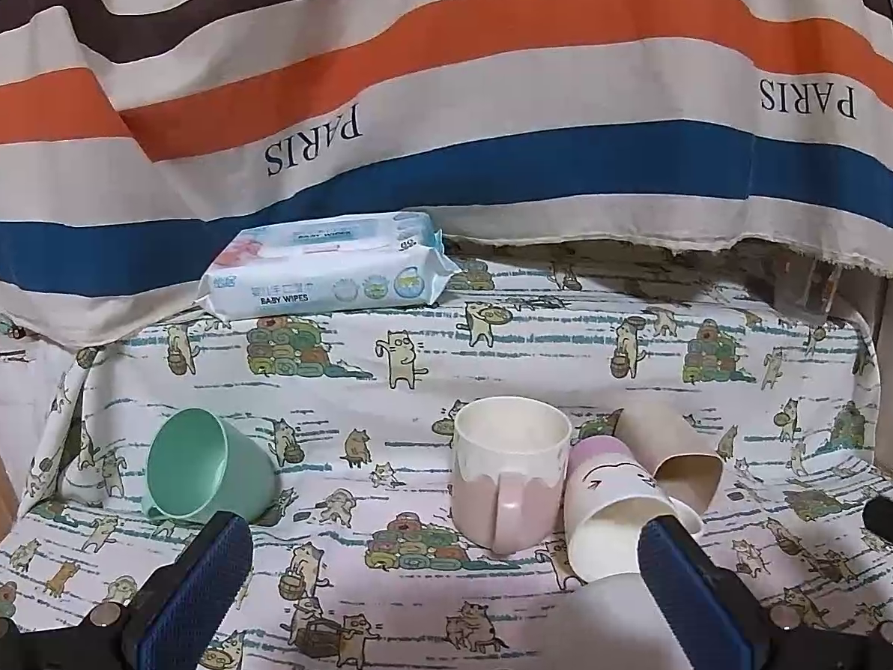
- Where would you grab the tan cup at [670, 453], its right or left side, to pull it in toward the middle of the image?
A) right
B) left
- B
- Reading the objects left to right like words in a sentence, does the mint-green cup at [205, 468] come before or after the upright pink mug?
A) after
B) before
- B
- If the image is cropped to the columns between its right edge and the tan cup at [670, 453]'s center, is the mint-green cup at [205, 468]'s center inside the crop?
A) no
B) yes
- A
